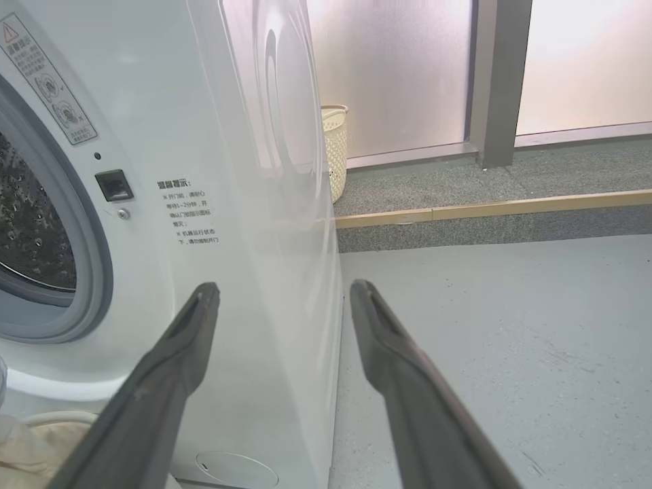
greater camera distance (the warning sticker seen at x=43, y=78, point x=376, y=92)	point x=376, y=92
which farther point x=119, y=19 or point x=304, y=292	point x=304, y=292
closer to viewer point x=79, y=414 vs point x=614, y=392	point x=79, y=414
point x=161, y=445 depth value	0.065 m
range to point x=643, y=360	0.609 m
